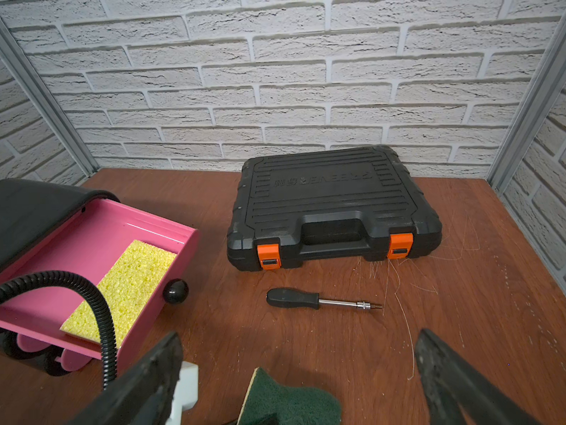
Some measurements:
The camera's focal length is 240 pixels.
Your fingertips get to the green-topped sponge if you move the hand 1 millimeter right, 237 millimeters down and 94 millimeters forward.
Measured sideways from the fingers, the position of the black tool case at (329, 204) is 51 millimeters right.
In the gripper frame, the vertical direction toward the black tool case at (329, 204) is down.
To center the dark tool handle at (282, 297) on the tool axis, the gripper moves 30 millimeters left and 200 millimeters down.
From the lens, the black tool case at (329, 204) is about 439 millimeters away.
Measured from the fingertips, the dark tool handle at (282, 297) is 299 millimeters away.
